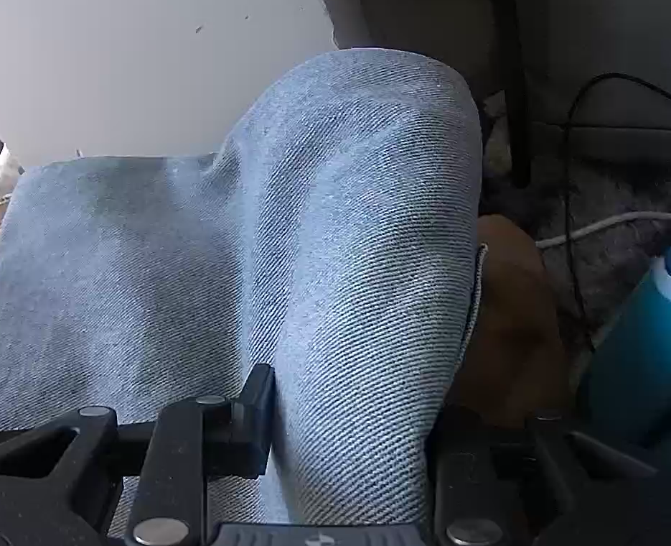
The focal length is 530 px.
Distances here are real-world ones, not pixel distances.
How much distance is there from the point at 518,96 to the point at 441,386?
1.410ft

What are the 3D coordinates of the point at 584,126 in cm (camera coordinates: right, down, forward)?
(24.1, -13.9, 46.5)

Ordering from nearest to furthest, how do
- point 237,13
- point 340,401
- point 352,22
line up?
point 340,401 < point 237,13 < point 352,22

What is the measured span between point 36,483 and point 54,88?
301mm

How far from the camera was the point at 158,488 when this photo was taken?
0.233 ft

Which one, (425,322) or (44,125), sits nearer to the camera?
(425,322)

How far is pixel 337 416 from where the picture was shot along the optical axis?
0.333ft

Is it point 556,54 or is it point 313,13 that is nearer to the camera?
point 313,13

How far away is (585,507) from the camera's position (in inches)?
2.52

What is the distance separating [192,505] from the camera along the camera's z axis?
2.67 inches

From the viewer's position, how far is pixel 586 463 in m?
0.081

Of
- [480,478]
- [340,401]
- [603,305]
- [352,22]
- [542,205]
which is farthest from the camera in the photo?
[542,205]

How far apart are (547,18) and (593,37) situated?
0.045 metres

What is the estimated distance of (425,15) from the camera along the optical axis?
0.528 metres

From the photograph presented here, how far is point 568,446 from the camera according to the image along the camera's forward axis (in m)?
0.083

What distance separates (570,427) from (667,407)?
8.4 cm

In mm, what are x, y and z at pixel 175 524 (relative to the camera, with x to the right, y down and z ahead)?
(-21, 33, 63)

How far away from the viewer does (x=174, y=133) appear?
0.323m

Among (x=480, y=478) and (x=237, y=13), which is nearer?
(x=480, y=478)

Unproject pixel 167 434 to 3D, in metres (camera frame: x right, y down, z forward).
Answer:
(-0.029, 0.028, 0.088)

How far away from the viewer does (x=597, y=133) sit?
1.514 ft

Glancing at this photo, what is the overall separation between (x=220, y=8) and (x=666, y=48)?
0.378m

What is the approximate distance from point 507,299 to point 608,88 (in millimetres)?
291
